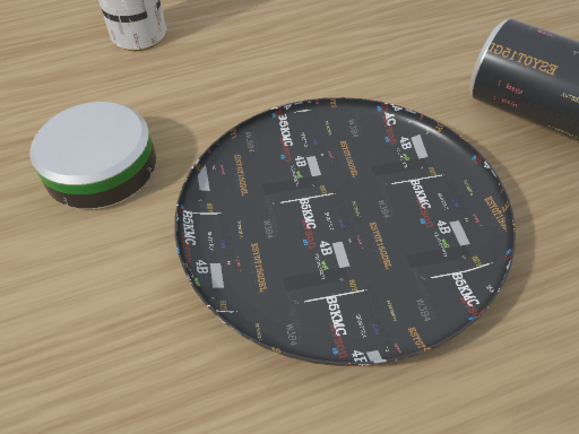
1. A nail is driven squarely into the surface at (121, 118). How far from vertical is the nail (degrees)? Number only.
0
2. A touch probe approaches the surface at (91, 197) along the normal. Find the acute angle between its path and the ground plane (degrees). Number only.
0
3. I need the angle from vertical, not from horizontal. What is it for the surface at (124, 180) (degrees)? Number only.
0
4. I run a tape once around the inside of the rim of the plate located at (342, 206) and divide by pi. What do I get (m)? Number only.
0.22
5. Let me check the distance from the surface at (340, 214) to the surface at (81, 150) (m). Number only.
0.19
